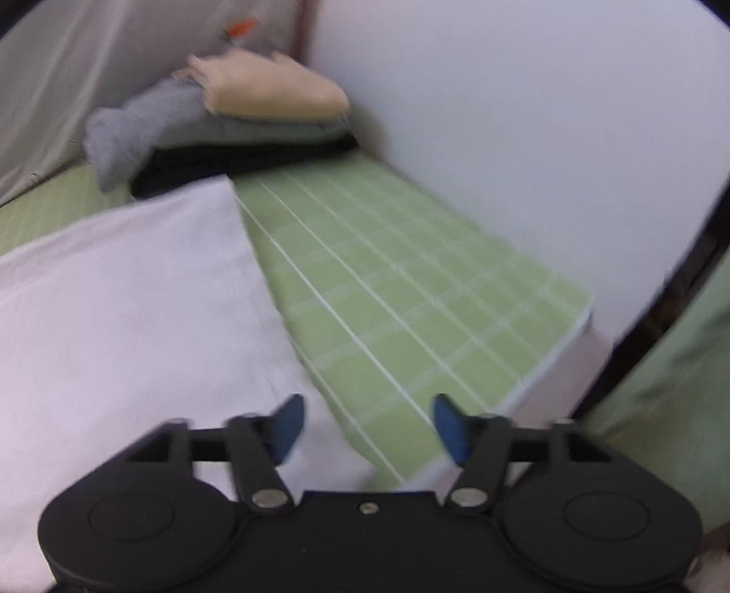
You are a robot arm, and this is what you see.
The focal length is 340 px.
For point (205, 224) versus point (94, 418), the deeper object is point (205, 224).
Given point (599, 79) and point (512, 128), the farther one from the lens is point (512, 128).
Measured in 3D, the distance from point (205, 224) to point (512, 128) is 30 centimetres.
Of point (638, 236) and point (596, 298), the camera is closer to point (638, 236).
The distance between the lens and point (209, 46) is 36 centimetres.
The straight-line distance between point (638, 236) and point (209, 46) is 61 centimetres.
